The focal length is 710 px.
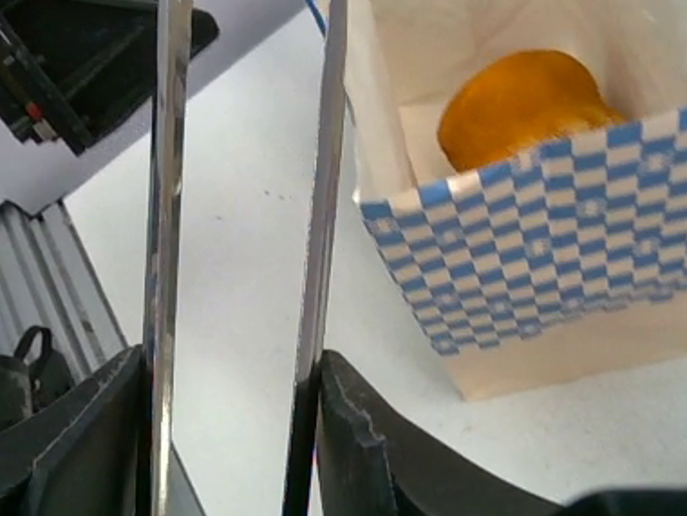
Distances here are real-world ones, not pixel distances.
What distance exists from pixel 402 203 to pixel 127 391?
183 mm

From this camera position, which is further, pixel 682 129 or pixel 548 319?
pixel 548 319

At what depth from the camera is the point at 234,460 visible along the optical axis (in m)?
0.552

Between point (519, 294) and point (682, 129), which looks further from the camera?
point (519, 294)

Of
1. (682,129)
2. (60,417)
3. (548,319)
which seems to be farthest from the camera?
(548,319)

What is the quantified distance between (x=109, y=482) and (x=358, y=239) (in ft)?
1.663

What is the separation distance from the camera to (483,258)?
332 mm

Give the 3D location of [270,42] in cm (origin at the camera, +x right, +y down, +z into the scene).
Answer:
(-7.8, -22.6, 75.0)

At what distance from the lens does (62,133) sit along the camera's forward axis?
300mm

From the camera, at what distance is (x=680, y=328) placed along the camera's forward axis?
1.430 ft

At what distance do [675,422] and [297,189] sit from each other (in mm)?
353

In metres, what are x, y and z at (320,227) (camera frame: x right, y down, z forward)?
(-0.005, -0.006, 0.146)

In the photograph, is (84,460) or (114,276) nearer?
(84,460)

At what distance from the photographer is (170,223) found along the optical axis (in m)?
0.142

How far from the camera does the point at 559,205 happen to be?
0.986 ft

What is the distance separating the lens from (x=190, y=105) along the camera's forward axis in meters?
0.746

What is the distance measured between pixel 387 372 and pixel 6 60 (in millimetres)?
362

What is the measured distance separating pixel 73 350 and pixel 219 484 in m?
0.218

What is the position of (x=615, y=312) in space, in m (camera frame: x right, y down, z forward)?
(0.145, 0.030, 0.398)

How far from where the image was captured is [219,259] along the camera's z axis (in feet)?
2.118

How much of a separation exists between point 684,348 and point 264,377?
0.302 meters

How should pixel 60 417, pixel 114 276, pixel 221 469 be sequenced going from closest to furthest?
pixel 60 417, pixel 221 469, pixel 114 276

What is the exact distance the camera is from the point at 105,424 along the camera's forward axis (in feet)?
0.337
